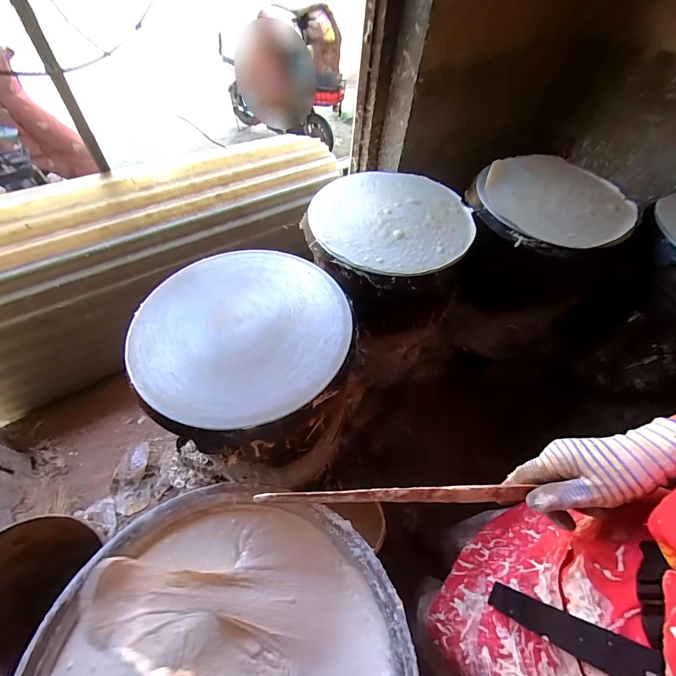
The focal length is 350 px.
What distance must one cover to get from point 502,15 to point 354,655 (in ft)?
4.652

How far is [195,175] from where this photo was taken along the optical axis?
1.264m

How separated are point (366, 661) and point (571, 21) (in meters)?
1.615

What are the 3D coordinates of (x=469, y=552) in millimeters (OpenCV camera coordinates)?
(260, 424, 691)

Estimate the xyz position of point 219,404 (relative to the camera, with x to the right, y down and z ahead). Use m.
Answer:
(-0.175, 0.099, 0.517)

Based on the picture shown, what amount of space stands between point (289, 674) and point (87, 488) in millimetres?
1021

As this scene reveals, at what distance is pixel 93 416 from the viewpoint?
141.9 cm

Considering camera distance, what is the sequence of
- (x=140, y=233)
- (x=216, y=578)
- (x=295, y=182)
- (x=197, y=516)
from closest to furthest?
(x=216, y=578), (x=197, y=516), (x=140, y=233), (x=295, y=182)

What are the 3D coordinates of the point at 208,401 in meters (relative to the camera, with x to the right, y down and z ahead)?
(-0.193, 0.094, 0.519)

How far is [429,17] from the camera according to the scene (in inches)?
32.08

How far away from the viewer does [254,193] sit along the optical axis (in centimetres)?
131.6

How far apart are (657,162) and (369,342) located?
1166mm

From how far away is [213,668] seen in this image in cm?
48.9

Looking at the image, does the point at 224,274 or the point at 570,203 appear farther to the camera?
the point at 570,203

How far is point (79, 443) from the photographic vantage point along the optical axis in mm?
1275

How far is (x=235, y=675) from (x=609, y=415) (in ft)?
3.982

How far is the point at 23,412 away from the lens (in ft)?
4.367

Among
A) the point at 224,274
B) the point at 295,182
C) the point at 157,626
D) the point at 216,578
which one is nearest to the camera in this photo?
the point at 157,626

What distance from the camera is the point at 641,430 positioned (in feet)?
1.128

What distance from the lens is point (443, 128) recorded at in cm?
109.1

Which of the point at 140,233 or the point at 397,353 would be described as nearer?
the point at 397,353

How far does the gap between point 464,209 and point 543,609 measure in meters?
0.751
